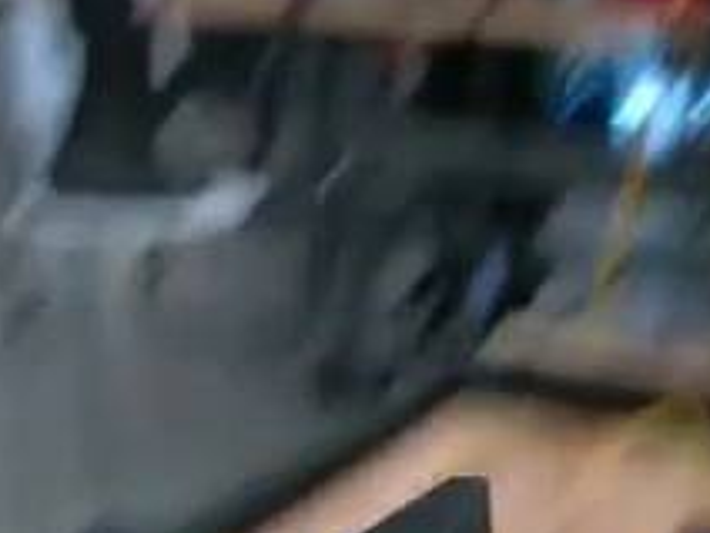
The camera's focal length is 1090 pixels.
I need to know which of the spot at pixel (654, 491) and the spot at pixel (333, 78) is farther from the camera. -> the spot at pixel (333, 78)
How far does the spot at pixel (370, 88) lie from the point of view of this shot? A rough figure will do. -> about 2.7 metres
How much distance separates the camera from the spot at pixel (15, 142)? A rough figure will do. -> about 3.4 metres
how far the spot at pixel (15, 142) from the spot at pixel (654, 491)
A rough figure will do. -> about 3.1 metres
